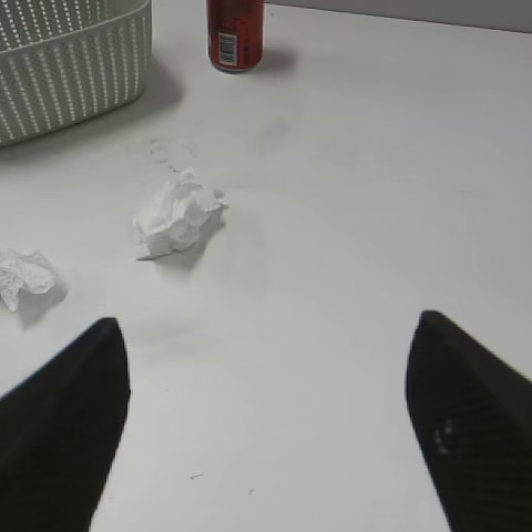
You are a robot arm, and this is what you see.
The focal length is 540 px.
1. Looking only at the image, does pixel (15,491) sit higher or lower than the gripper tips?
Lower
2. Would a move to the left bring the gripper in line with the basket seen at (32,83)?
Yes
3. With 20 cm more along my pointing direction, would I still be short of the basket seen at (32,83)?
Yes
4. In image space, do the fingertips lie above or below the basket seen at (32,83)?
Below
